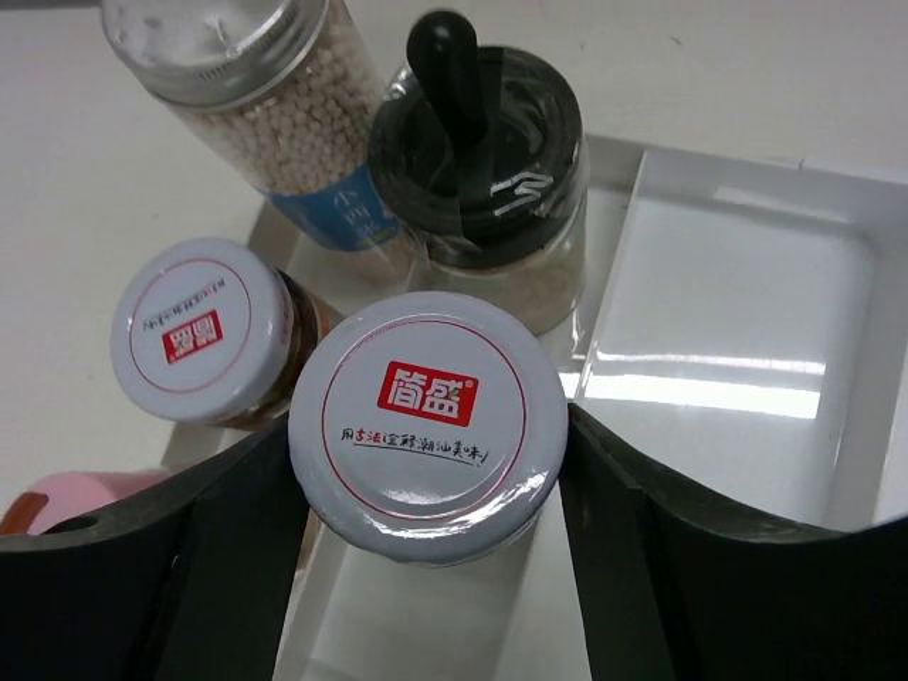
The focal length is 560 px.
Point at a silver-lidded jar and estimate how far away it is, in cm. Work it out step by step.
Location: (426, 419)
Edge pixels: (289, 414), (564, 441)
Size in the image = √((564 - 289)² + (441 - 414)²) = 276 px
Physical size ≈ 5.9 cm
Distance = focal length × physical size / size in the image = 560 × 5.9 / 276 = 12.0 cm
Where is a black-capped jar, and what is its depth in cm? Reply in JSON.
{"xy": [490, 158], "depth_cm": 15.3}
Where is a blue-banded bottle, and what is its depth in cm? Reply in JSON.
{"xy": [261, 85], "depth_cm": 13.9}
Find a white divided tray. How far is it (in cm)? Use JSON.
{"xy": [738, 298], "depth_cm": 23.7}
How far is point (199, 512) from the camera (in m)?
0.08
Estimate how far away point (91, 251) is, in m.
0.32
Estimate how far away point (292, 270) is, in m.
0.29
